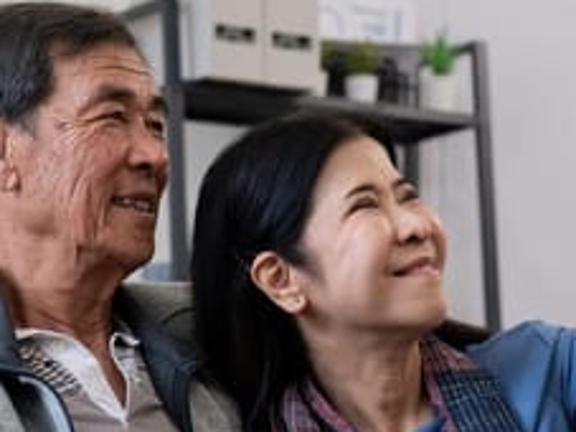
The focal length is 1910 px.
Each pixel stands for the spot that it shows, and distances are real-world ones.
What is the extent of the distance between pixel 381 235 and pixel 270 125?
18cm

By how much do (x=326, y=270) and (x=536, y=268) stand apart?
3201 millimetres

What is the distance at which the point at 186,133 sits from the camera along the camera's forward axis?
15.1 ft

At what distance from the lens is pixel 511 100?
15.9 ft

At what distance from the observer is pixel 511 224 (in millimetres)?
4857

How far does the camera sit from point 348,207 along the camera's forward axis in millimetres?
1734

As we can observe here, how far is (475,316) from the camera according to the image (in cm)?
477

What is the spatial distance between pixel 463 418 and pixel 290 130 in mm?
321

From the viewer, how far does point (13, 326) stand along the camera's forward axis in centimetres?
158

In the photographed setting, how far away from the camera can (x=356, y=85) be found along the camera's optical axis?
4357mm

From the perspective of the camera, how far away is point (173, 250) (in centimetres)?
401

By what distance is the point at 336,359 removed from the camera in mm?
1755

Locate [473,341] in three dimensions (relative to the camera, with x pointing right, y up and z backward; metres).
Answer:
(0.18, -0.13, -1.90)

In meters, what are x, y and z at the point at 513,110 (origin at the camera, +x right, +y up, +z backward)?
(0.57, 0.27, -4.86)

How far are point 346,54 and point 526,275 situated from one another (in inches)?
33.9

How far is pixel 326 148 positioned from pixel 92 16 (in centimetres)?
25

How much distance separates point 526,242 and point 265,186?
3138 millimetres

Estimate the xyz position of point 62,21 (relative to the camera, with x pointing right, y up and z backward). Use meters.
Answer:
(-0.21, 0.18, -1.76)
